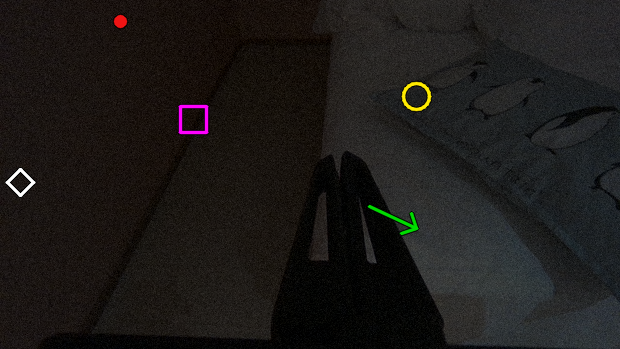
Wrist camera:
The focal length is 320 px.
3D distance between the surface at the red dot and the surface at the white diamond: 62 cm
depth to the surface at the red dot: 104 cm
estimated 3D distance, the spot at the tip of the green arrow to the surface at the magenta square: 139 cm
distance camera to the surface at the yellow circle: 64 cm
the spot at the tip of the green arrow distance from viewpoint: 53 cm
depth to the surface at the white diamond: 73 cm
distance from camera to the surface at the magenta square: 161 cm
